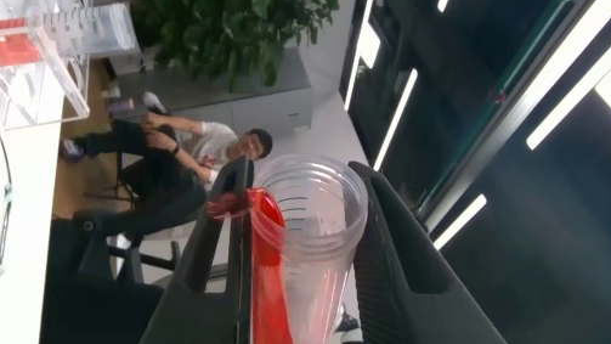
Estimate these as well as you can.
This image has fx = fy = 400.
Operator: Next, the distance between the point at (597, 332) and the point at (503, 134). (in metres)
Robot: 2.00 meters
Operator: In this picture, how far from the camera is the point at (253, 94) (metres)?
Robot: 3.29 meters
Operator: Which has the larger distance to the camera, the point at (520, 300) or the point at (503, 134)?
Robot: the point at (520, 300)
Operator: How far is the point at (520, 300) away from the point at (556, 240) (metres)?
Robot: 0.89 meters
Operator: Is the point at (459, 91) at less than 6 meters from the camera? Yes or no?
Robot: yes
